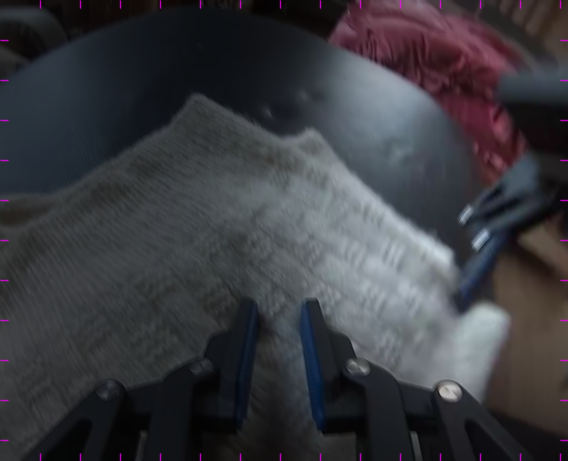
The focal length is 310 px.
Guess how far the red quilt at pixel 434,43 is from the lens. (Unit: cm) Roughly 60.7 centimetres.
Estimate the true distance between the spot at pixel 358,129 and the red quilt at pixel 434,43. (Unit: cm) Somewhere around 59.4 centimetres.
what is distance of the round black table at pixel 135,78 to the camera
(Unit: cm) The depth is 24.5 centimetres.
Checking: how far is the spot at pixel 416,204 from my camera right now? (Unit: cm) Somewhere near 24.0 centimetres.
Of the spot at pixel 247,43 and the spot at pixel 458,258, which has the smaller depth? Pretty sure it's the spot at pixel 458,258.
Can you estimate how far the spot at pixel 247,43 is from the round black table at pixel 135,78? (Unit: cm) I'd say 16.3 centimetres.
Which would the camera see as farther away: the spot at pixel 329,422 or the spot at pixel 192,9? It would be the spot at pixel 192,9.
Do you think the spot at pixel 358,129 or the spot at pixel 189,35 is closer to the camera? That would be the spot at pixel 358,129.
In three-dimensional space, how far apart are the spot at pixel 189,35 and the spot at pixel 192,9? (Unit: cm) Best guess: 13.0 centimetres.
